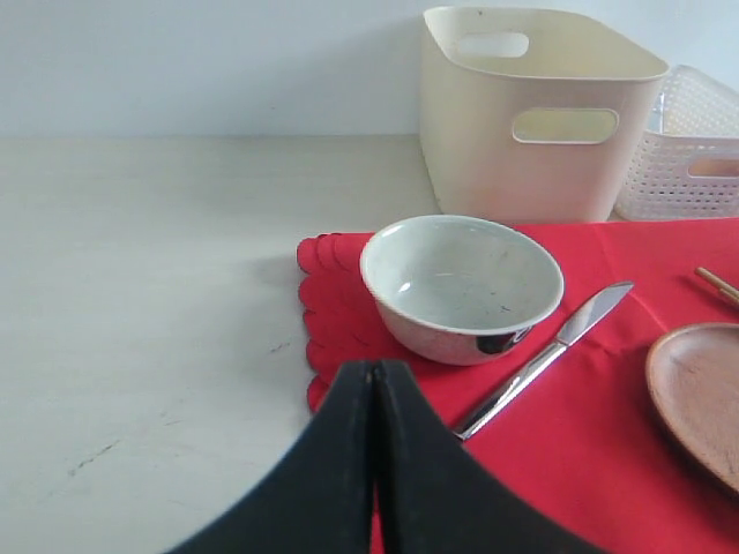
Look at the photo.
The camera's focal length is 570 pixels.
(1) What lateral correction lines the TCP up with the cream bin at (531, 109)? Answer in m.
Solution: 0.115 meters right
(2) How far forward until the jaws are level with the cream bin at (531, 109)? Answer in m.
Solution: 0.315 meters
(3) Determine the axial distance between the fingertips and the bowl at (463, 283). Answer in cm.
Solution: 27.0 centimeters
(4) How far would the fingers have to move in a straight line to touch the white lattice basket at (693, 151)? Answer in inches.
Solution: 17.6 inches
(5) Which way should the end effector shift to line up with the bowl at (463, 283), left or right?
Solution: right
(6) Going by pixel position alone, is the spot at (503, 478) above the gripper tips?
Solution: no
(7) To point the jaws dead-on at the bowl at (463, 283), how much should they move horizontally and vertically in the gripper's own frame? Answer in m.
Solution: 0.067 meters right, 0.091 meters down
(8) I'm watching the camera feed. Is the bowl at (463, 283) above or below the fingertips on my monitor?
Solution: above
